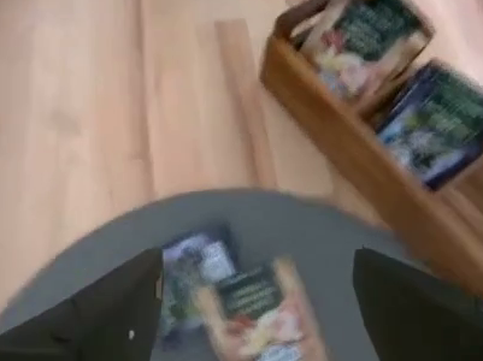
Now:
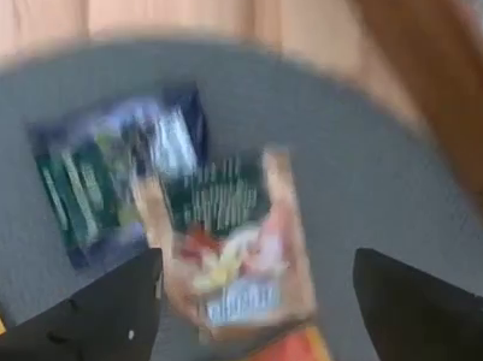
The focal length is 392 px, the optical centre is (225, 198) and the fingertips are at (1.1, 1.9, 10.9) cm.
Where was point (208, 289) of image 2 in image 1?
[250, 355]
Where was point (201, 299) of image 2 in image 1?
out of view
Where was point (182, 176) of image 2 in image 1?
[224, 282]
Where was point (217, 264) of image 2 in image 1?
[253, 337]
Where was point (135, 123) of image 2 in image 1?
[191, 251]
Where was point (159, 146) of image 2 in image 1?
[208, 264]
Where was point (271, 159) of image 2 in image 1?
[279, 261]
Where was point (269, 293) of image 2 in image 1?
[292, 353]
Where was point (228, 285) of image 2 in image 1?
[263, 351]
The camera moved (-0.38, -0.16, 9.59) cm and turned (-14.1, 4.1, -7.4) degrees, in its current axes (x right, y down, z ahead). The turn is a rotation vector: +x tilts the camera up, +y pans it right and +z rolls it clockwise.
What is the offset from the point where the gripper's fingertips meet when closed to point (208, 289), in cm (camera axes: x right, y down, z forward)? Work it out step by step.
In image 1: (250, 355)
Lens distortion: small
With the camera's turn undone = (250, 355) rotated by (14.1, -4.1, 7.4) degrees = (208, 251)
Parallax in y = 251 - 289 = -38 px
Pixels from centre = 251 - 198 = 53 px
Depth = (focal length * move down - pixels from centre * move ahead) / parallax = (392 * (-0.16) - 53 * 9.59) / (-38) = (-62.72 - 508.27) / (-38) = -570.99 / (-38) = 15.0 cm
Right of the camera = (x - centre x) * depth / focal length = (208 - 225) * 15.0 / 392 = -0.7 cm
Down from the camera = (y - centre y) * depth / focal length = (289 - 198) * 15.0 / 392 = 3.5 cm
Offset = (right, down, depth) - fingertips = (-0.7, 3.5, 15.0) - (1.1, 1.9, 10.9) = (-1.8, 1.6, 4.1) cm
Between the fingers? no
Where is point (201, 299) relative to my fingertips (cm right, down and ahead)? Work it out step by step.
In image 1: out of view, so can't triangulate
Depth by eye ~ 15.9 cm
Right of the camera = (x - centre x) * depth / focal length = (201 - 225) * 15.9 / 392 = -1.0 cm
Down from the camera = (y - centre y) * depth / focal length = (299 - 198) * 15.9 / 392 = 4.1 cm
Offset = (right, down, depth) - fingertips = (-1.0, 4.1, 15.9) - (1.1, 1.9, 10.9) = (-2.1, 2.2, 5.0) cm
Between the fingers? no
